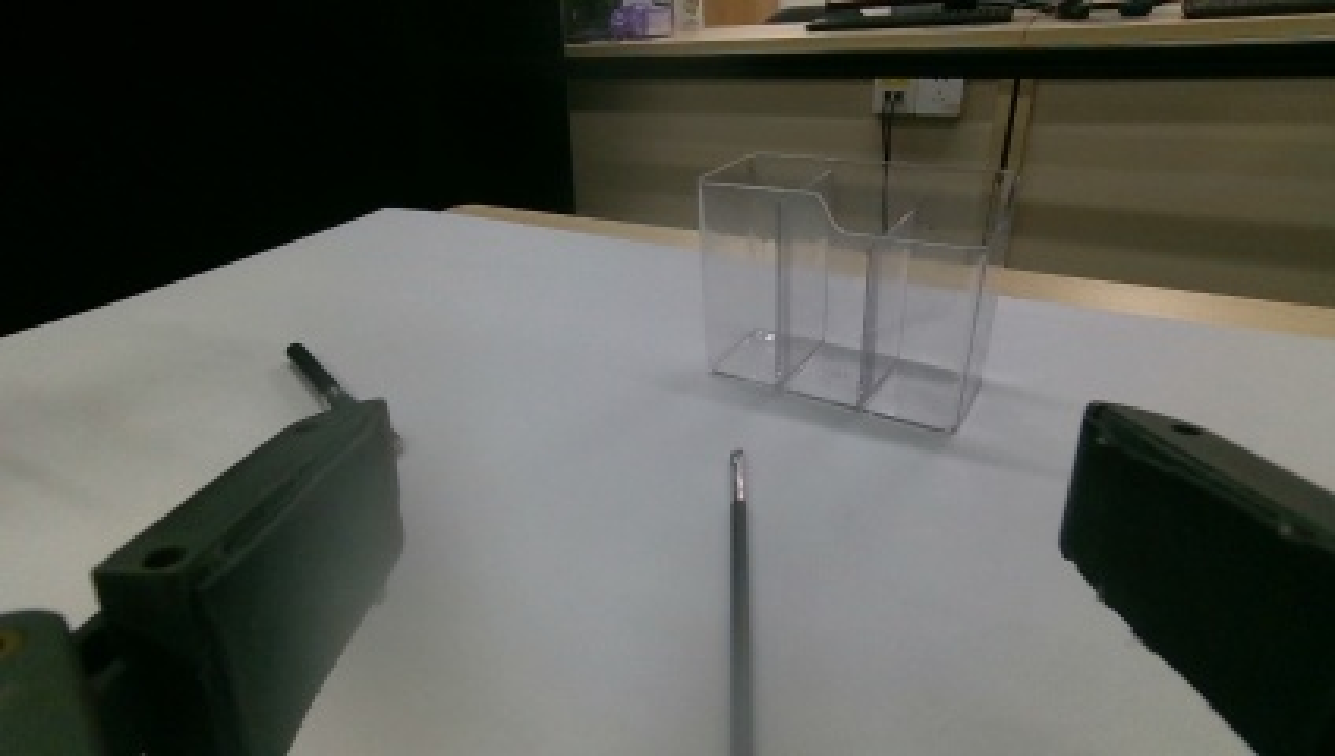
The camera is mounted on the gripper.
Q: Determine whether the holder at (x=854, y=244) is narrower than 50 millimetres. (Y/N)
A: N
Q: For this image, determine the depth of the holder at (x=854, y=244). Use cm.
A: 28.0 centimetres
